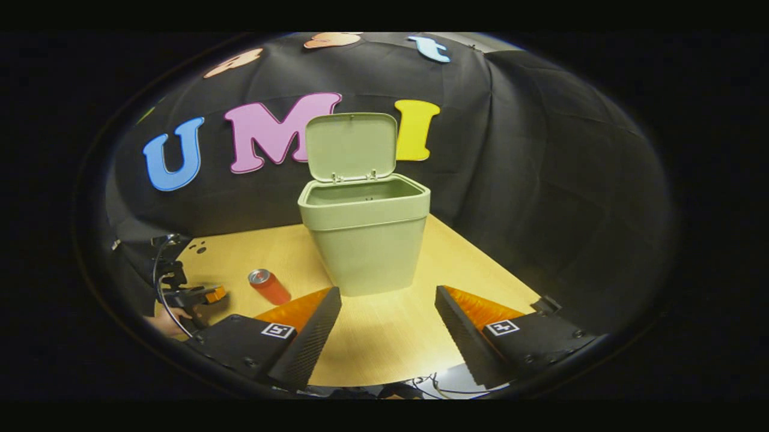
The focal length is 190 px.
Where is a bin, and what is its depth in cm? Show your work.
Location: (365, 237)
Edges: (298, 204), (429, 204)
Apparent span = 429 − 298 = 131 px
Actual span ≈ 20.8 cm
Distance from the camera = focal length × actual span / apparent span = 190 × 20.8 / 131 = 30.2 cm
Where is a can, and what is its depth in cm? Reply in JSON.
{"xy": [268, 286], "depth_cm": 32.2}
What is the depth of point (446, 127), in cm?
63.0
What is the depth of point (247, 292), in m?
0.399
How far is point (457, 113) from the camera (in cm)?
59.3
